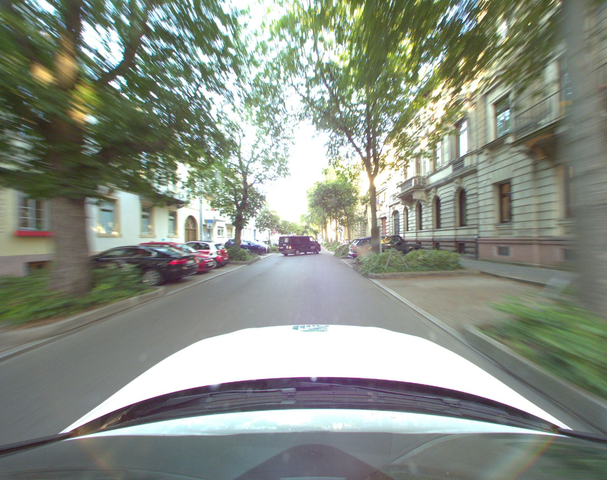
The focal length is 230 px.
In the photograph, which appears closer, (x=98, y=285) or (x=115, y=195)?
(x=115, y=195)

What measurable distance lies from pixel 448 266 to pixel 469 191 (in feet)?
19.2

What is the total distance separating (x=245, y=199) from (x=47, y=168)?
39.5 feet

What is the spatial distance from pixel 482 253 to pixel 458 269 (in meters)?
3.85

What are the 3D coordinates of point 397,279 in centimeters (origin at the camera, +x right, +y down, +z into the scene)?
(330, 148, 836)

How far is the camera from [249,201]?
16660 mm

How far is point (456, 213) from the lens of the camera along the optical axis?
13.9 metres

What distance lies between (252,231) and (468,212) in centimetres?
3554

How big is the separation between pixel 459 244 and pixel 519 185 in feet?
16.6

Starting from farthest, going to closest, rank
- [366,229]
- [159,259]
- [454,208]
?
[366,229]
[454,208]
[159,259]

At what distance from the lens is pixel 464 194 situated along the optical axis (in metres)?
13.9

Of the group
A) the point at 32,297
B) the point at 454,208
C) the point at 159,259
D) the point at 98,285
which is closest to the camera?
the point at 32,297

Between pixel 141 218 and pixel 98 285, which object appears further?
pixel 141 218

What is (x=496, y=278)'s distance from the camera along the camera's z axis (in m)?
7.69

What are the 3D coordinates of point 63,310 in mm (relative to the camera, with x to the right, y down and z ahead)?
(-4590, 1332, 4269)

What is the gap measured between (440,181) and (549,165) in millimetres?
6632

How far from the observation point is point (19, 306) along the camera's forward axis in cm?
406

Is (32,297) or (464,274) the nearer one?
(32,297)

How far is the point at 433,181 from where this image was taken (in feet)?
53.1

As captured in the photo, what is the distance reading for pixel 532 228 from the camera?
8868mm

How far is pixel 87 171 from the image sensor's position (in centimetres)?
486

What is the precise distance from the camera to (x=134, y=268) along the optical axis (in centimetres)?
626

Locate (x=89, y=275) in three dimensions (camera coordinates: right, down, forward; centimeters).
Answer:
(-477, 79, 496)
